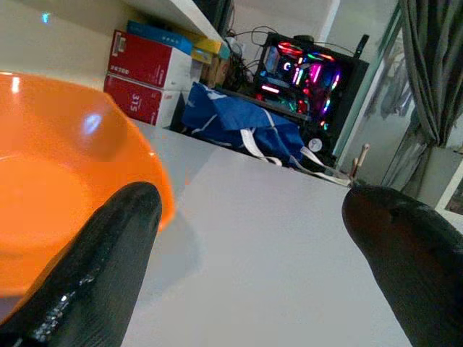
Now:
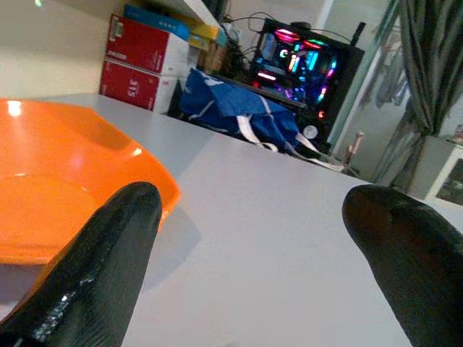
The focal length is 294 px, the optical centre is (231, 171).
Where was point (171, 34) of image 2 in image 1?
[173, 48]
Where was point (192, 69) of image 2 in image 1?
[194, 83]
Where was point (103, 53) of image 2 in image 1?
[106, 68]
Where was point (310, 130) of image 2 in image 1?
[315, 143]
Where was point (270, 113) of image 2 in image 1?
[274, 126]
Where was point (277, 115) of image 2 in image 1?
[281, 128]
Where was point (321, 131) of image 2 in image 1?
[326, 144]
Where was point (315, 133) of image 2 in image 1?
[320, 146]
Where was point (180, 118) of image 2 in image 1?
[183, 132]
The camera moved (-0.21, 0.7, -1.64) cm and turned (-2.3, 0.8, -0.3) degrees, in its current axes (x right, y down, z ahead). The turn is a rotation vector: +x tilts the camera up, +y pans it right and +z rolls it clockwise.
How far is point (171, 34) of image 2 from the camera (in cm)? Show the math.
Same point in image 1: (173, 48)
Lens distortion: small
Without the rotation = (173, 48) rotated by (2.3, -0.8, 0.3) degrees = (168, 33)
Shift in x = 168 − 171 = -3 px, too small to triangulate
Estimated depth ≈ 72.1 cm
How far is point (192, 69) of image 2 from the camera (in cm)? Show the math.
Same point in image 1: (194, 83)
Lens distortion: small
Without the rotation = (194, 83) rotated by (2.3, -0.8, 0.3) degrees = (190, 70)
Shift in x = 190 − 192 = -2 px, too small to triangulate
Estimated depth ≈ 85.8 cm
